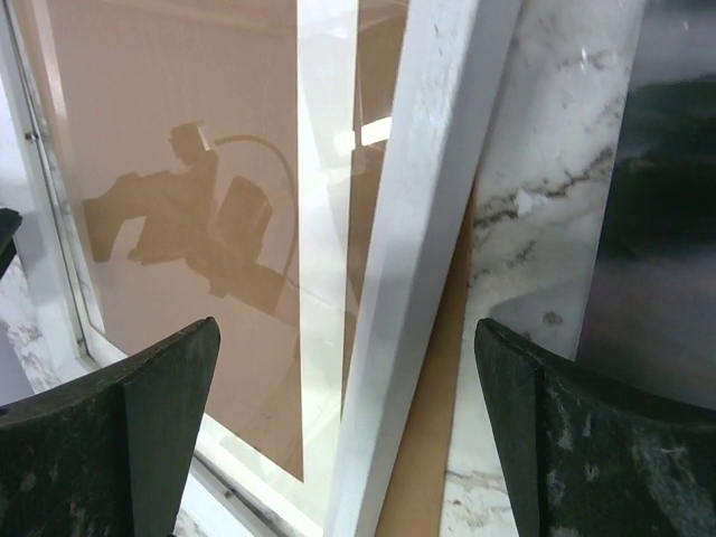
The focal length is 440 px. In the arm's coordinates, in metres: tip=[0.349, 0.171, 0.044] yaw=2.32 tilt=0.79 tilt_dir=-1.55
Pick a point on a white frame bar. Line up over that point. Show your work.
White frame bar: at (455, 44)
Spot straight below the gripper: (363, 317)
Gap right in the picture: about 0.031 m
Gap up in the picture: about 0.085 m
Picture right, in the arm's axes = (cos(yaw), sin(yaw)) = (cos(2.32), sin(2.32)) = (-0.681, 0.732)
Picture up, in the arm's axes = (-sin(yaw), cos(yaw)) = (-0.732, -0.681)
Move = gap right * picture right + gap up * picture up = 0.031 * (-0.681, 0.732) + 0.085 * (-0.732, -0.681) = (-0.083, -0.035) m
Goal = tip + move = (0.349, 0.171) + (-0.083, -0.035) = (0.266, 0.136) m
Distance to move = sqrt((-0.083)^2 + (-0.035)^2) = 0.090 m
Already lined up (within 0.02 m)? 0.090 >= 0.02, so no
